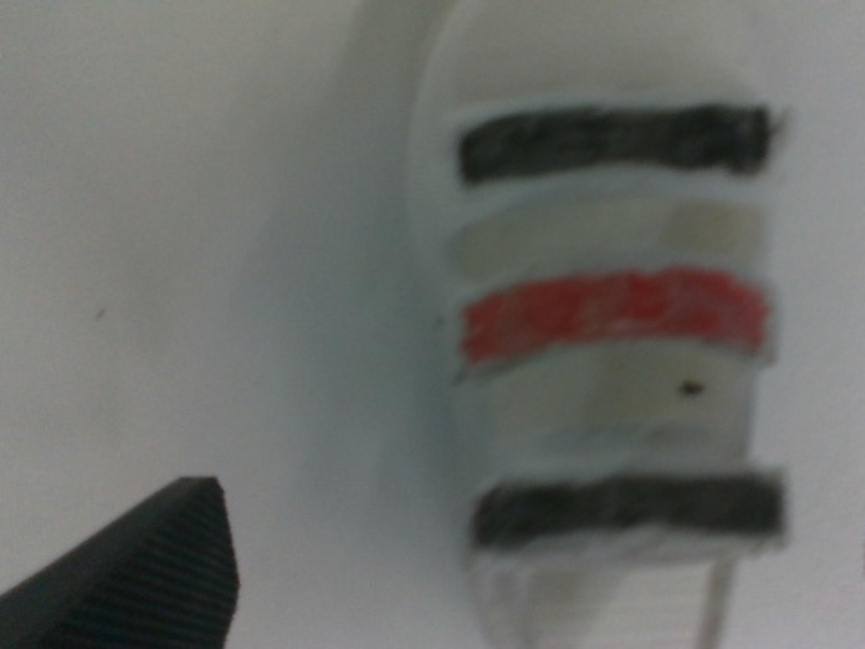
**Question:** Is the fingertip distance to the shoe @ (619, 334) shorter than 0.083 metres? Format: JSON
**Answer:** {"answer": true}

